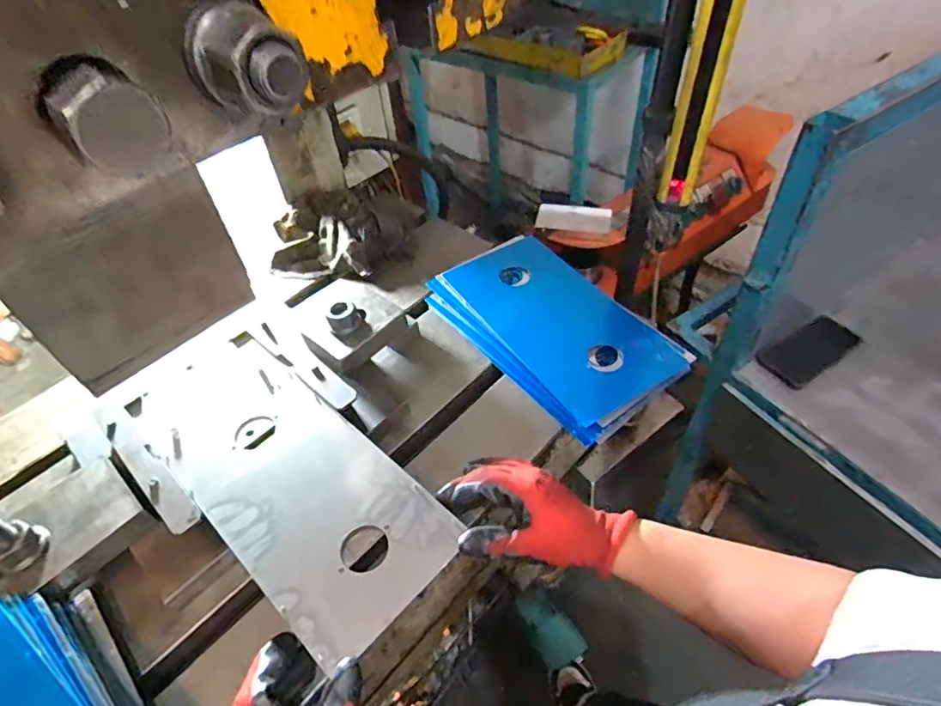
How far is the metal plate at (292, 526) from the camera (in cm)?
49.6
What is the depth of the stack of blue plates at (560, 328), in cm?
64.3
